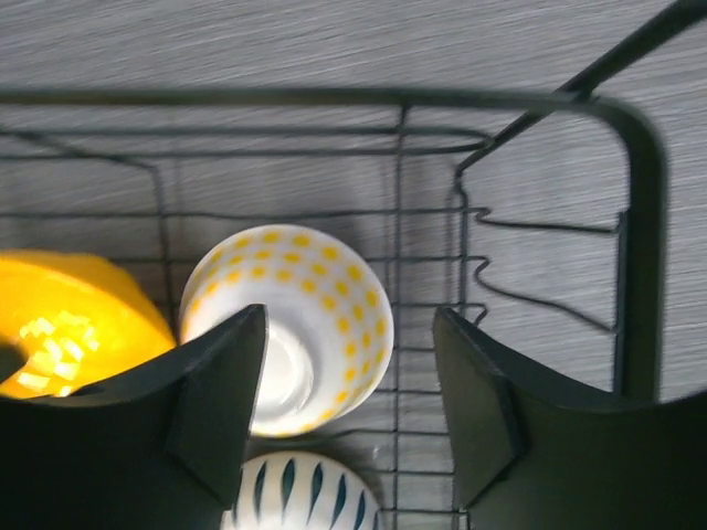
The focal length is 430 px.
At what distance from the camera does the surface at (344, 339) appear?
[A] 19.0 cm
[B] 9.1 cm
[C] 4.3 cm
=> A
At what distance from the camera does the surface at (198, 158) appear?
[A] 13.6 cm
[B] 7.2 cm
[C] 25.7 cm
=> C
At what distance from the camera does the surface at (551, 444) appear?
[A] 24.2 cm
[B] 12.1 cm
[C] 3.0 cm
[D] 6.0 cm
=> D
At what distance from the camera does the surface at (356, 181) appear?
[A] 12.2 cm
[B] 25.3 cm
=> B
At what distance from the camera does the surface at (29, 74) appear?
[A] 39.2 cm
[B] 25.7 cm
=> B
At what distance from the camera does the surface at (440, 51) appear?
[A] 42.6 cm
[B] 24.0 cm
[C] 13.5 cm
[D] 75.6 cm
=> B
